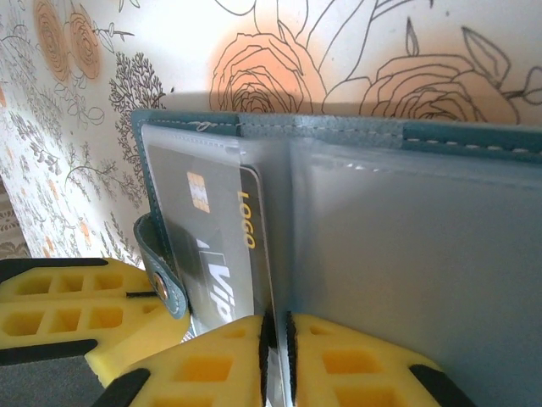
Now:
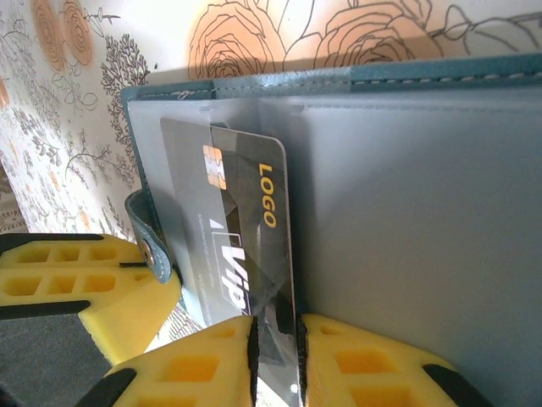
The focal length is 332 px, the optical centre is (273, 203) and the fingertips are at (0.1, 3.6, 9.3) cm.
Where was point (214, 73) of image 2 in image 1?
[240, 104]
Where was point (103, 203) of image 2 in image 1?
[106, 217]
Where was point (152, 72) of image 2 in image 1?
[167, 95]
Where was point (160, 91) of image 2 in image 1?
[176, 119]
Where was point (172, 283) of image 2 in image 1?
[185, 317]
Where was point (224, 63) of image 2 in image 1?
[253, 95]
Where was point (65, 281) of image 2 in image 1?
[69, 315]
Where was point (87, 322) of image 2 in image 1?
[94, 363]
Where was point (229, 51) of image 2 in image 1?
[258, 84]
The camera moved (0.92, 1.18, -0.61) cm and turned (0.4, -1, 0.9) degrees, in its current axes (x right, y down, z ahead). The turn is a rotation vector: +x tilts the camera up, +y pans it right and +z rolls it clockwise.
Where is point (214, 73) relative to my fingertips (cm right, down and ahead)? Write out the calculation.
Match in image 1: (240, 104)
Lens distortion: small
Corrected for the turn = (240, 104) rotated by (-0.4, 1, -0.9) degrees = (244, 107)
Disparity in y = 107 - 73 = 34 px
Pixels from centre = 107 - 203 = -96 px
Depth = (focal length · move down - pixels from centre · move ahead) / disparity = (332 · 1.18 - (-96) · (-0.61)) / 34 = (391.76 - 58.56) / 34 = 333.2 / 34 = 9.8 cm
Right of the camera = (x - centre x) · depth / focal length = (214 - 273) · 9.8 / 332 = -1.7 cm
Down from the camera = (y - centre y) · depth / focal length = (73 - 203) · 9.8 / 332 = -3.8 cm
Offset = (right, down, depth) - fingertips = (-1.7, -3.8, 9.8) - (0.1, 3.6, 9.3) = (-1.8, -7.4, 0.5) cm
Would the fingertips close on that exact spot? no
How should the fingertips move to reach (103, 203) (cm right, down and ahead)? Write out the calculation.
Match in image 1: (106, 217)
Lens distortion: small
Corrected for the turn = (106, 217) rotated by (-0.4, 1, -0.9) degrees = (113, 222)
Disparity in y = 222 - 203 = 19 px
Pixels from centre = 222 - 203 = 19 px
Depth = (focal length · move down - pixels from centre · move ahead) / disparity = (332 · 1.18 - 19 · (-0.61)) / 19 = (391.76 - (-11.59)) / 19 = 403.35 / 19 = 21.2 cm
Right of the camera = (x - centre x) · depth / focal length = (103 - 273) · 21.2 / 332 = -10.9 cm
Down from the camera = (y - centre y) · depth / focal length = (203 - 203) · 21.2 / 332 = 0.0 cm
Offset = (right, down, depth) - fingertips = (-10.9, 0.0, 21.2) - (0.1, 3.6, 9.3) = (-11.0, -3.6, 11.9) cm
Would the fingertips close on that exact spot? no
